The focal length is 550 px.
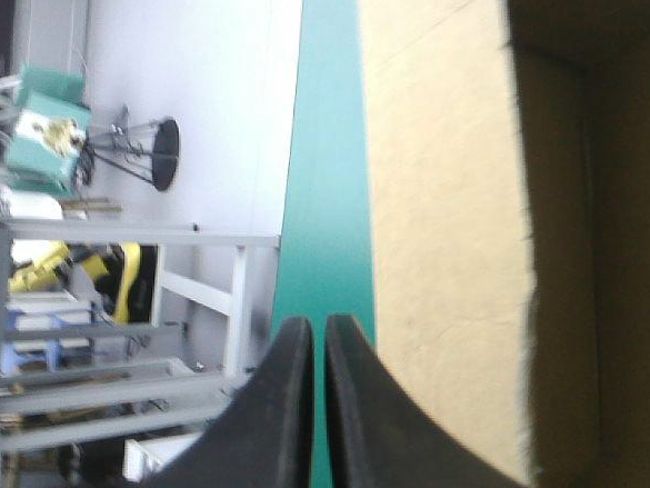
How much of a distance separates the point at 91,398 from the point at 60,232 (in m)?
0.697

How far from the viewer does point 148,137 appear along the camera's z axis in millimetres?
4586

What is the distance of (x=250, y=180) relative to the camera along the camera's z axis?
3.060 metres

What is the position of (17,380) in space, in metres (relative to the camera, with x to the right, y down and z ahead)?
(-1.697, 0.752, 3.077)

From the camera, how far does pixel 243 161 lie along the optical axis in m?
3.137

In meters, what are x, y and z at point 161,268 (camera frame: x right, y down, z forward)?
(-1.222, 0.182, 4.111)

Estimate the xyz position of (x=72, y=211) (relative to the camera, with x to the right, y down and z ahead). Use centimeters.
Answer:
(-263.4, -33.9, 571.3)

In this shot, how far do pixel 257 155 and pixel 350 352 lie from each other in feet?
9.776

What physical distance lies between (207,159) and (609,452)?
11.277ft

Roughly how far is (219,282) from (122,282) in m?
1.663

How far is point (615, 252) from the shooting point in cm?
35.4

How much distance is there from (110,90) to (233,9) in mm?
2756

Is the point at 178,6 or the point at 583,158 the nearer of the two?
the point at 583,158

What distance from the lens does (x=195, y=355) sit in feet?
11.905

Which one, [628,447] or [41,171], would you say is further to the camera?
[41,171]

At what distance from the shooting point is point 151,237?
2.372 metres

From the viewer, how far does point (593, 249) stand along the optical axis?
36.7 centimetres

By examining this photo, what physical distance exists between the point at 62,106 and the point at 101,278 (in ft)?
5.684

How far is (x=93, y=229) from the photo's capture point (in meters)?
2.231

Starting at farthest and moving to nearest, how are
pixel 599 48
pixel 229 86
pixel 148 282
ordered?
pixel 148 282
pixel 229 86
pixel 599 48

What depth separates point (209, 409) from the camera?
2.634 metres

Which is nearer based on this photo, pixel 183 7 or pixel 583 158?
pixel 583 158

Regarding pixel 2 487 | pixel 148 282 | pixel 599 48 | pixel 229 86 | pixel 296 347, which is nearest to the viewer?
pixel 296 347
